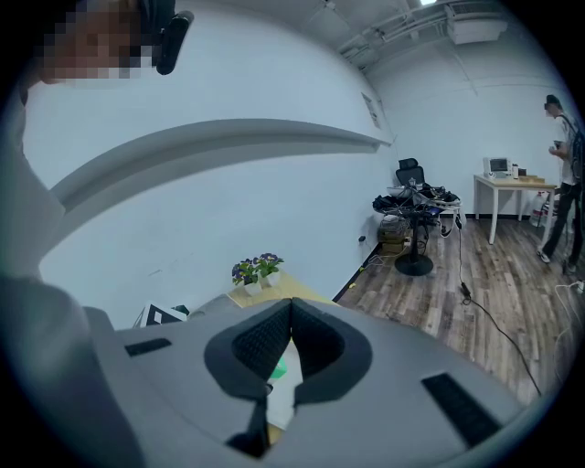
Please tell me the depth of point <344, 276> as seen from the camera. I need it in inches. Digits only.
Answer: 49.0
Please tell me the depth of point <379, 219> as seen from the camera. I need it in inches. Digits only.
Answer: 68.1
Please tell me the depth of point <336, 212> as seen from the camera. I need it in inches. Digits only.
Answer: 44.1
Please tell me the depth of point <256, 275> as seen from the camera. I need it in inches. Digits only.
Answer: 21.2
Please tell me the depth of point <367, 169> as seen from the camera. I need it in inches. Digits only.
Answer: 58.5
